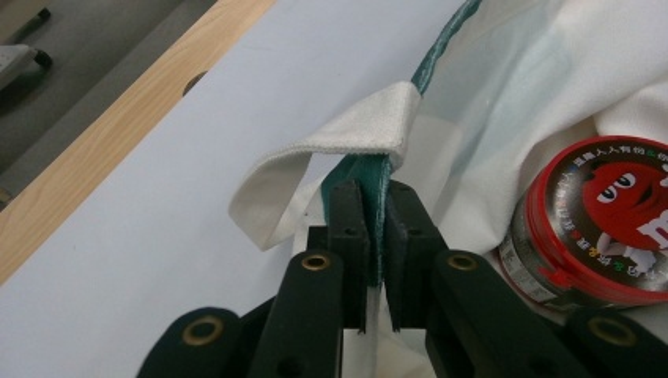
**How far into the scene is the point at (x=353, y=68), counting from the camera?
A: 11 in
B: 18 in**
A: 11 in

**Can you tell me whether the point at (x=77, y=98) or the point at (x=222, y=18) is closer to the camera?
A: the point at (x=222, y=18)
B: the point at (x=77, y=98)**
A: the point at (x=222, y=18)

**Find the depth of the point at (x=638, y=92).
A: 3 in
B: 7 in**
B: 7 in

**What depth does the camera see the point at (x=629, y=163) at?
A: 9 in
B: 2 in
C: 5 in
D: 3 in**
C: 5 in

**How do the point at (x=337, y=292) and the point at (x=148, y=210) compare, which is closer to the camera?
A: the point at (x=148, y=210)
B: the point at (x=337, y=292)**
B: the point at (x=337, y=292)

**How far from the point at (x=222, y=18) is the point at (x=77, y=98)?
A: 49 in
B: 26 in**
A: 49 in

